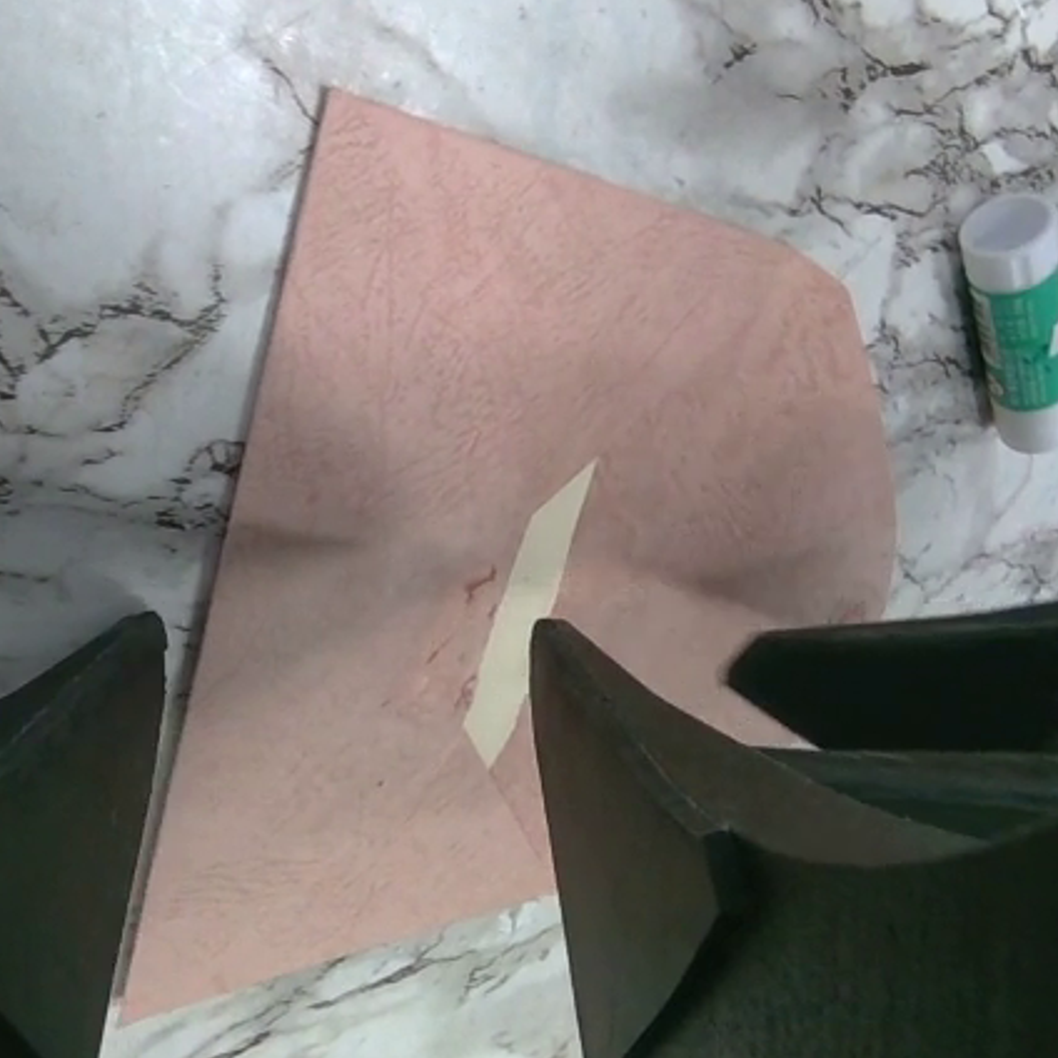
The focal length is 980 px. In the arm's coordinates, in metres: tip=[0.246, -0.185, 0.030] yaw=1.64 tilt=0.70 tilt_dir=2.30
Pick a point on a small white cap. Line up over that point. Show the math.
Small white cap: at (1011, 253)
Where the gripper would land: (290, 589)
Error right in the picture ≈ 0.179 m
Error up in the picture ≈ 0.038 m
Picture right, in the arm's axes = (cos(yaw), sin(yaw)) = (cos(1.64), sin(1.64)) = (-0.069, 0.998)
Picture up, in the arm's axes = (-sin(yaw), cos(yaw)) = (-0.998, -0.069)
Move = error right × picture right + error up × picture up = 0.179 × (-0.069, 0.998) + 0.038 × (-0.998, -0.069) = (-0.050, 0.176) m
Goal = tip + move = (0.246, -0.185) + (-0.050, 0.176) = (0.196, -0.009) m
Length of the move = √((-0.050)² + 0.176²) = 0.183 m
Lined up before the move (within 0.02 m)? 0.183 ≥ 0.02, so no
